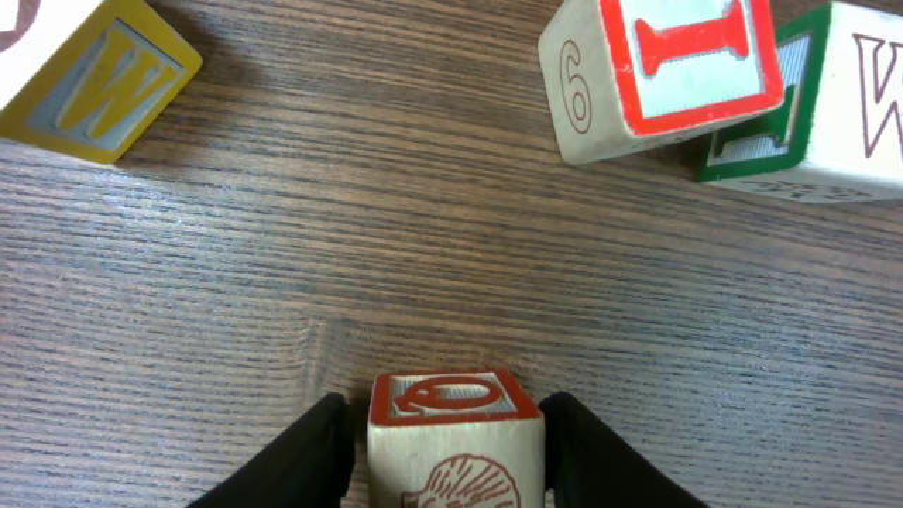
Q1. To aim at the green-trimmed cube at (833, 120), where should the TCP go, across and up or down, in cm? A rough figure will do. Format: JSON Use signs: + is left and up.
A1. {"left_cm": -7, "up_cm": 6}

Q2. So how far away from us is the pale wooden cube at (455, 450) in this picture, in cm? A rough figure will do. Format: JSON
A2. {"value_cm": 8}

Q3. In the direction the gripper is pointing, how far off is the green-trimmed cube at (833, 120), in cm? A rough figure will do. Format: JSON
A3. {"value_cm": 1}

